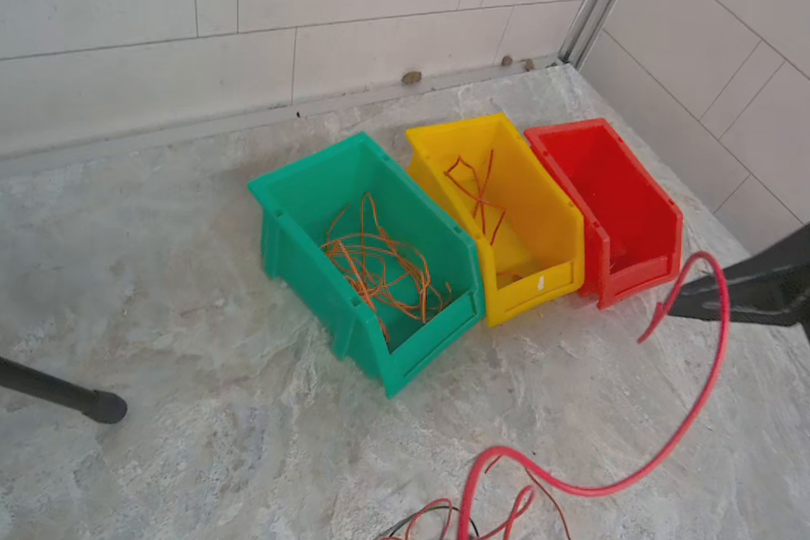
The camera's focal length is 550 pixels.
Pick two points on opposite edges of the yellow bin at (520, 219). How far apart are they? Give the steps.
Physical size ≈ 18.2 cm
Edges: (458, 121), (550, 299)
Apparent size = √((550 − 458)² + (299 − 121)²) = 200 px
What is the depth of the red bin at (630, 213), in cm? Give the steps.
Physical size ≈ 18.2 cm
Edges: (584, 120), (643, 289)
Apparent size = √((643 − 584)² + (289 − 120)²) = 179 px
Distance = focal length × physical size / apparent size = 550 × 18.2 / 179 = 55.9 cm
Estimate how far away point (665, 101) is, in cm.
77.2
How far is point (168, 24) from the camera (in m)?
0.471
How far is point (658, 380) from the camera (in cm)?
52.8
